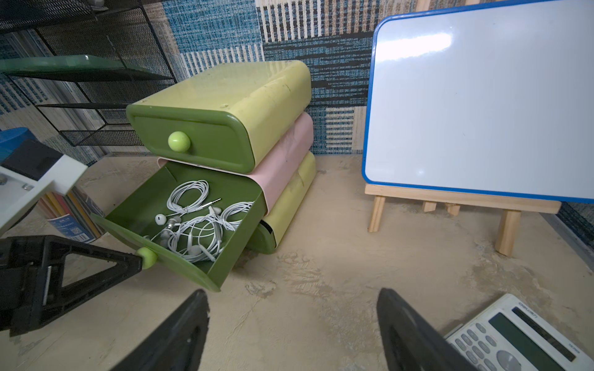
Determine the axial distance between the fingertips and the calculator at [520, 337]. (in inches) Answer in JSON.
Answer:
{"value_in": 2.9}
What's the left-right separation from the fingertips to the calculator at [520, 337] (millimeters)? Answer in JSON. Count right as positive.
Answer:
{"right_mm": 246}
